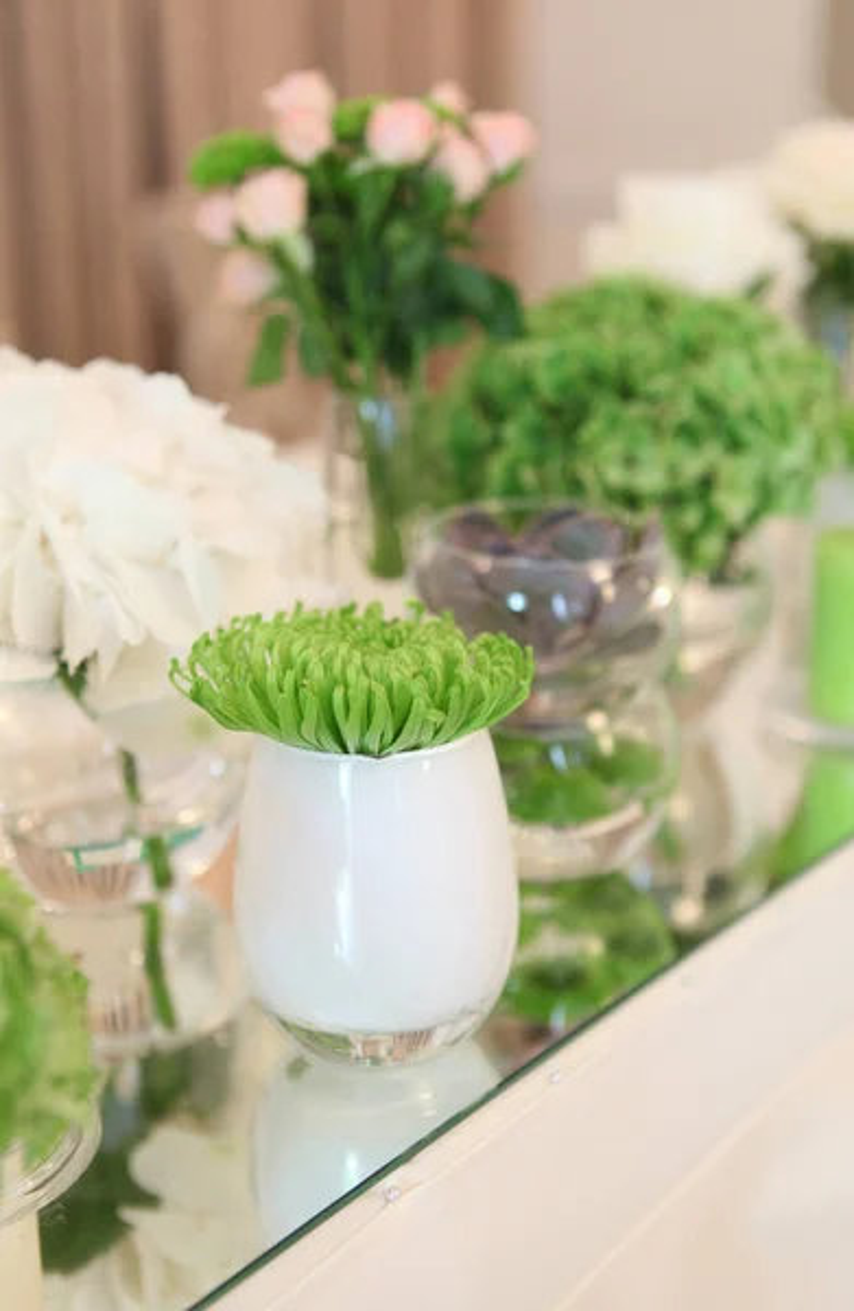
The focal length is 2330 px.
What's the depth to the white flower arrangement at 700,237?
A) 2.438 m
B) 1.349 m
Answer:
B
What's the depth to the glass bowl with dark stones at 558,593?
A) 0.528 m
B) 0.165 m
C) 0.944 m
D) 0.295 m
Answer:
C
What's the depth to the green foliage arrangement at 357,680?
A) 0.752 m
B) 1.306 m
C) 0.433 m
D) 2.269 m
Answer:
A
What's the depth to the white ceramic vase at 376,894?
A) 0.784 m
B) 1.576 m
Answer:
A
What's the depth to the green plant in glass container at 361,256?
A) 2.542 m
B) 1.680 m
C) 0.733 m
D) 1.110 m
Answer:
D
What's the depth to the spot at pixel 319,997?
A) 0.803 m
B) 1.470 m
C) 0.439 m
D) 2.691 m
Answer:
A
